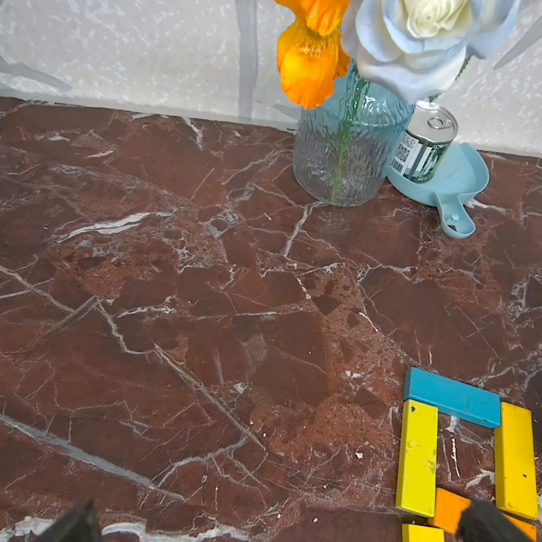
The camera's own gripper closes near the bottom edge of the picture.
> How much approach distance remains between the fingertips and the yellow side block at column 515, row 446, in centimeters?
Roughly 18.6 cm.
> Robot, is the teal blue block at column 464, row 401 under 70 cm from your finger tips?
Yep
> Does the end effector have to travel left to line up with the yellow side block at column 515, row 446?
Nope
